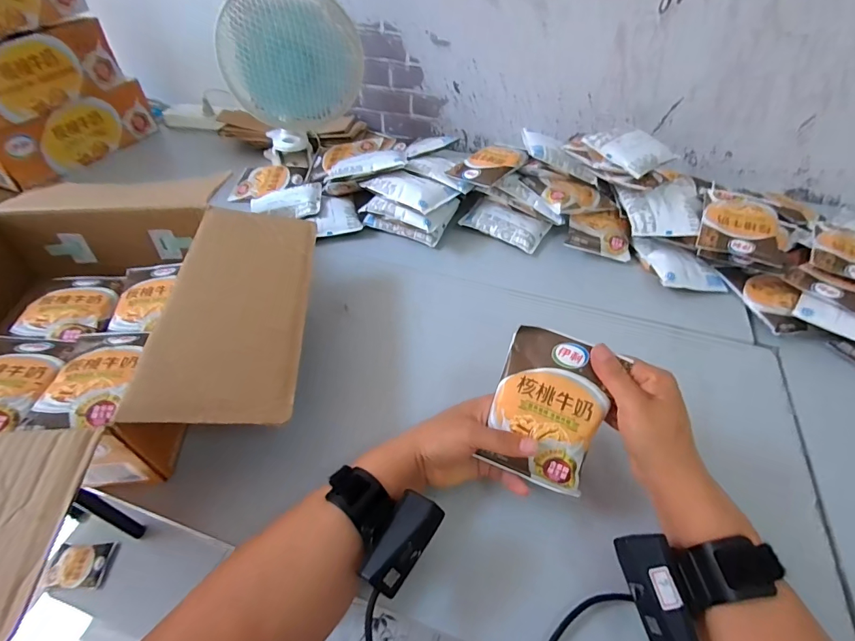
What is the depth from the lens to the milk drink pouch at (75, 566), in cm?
105.8
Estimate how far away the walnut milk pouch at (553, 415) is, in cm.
37.1
